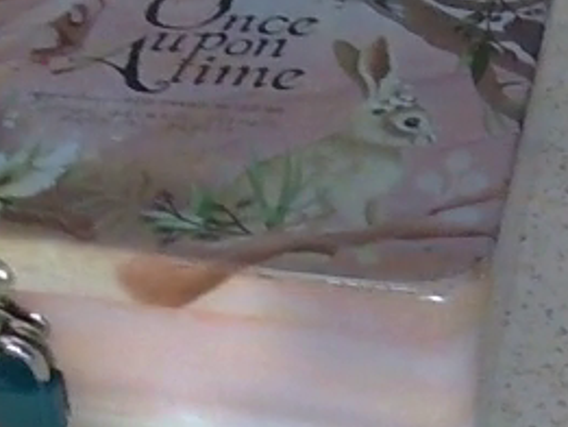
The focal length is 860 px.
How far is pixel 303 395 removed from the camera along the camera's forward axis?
218 mm

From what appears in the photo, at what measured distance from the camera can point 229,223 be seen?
203mm

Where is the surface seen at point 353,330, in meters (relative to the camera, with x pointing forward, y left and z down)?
(0.194, -0.016, 0.026)

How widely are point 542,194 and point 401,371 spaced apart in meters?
0.150

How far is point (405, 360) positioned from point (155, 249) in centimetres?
6.2

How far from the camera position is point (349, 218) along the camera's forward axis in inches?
7.81

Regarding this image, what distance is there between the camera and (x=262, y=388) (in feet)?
0.729

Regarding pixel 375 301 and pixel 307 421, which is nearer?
pixel 375 301

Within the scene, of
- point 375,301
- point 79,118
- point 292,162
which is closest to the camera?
point 375,301

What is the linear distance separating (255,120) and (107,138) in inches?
1.51

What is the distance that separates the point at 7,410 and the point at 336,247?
0.111 meters

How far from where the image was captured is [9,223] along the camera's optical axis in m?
0.214

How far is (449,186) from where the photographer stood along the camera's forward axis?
0.664ft

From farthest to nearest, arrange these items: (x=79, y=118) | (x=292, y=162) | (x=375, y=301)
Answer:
1. (x=79, y=118)
2. (x=292, y=162)
3. (x=375, y=301)

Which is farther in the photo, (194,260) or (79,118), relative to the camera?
(79,118)

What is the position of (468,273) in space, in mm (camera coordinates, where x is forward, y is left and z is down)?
(181, -40, 13)

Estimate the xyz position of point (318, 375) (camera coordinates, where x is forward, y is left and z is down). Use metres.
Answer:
(0.210, -0.008, 0.040)

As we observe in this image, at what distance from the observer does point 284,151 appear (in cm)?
22.1

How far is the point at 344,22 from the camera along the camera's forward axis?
0.871 ft

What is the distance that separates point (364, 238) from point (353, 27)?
0.092 metres

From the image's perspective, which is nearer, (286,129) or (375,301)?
(375,301)

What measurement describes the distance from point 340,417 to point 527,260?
0.367 ft

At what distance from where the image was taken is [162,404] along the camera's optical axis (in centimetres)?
24.2
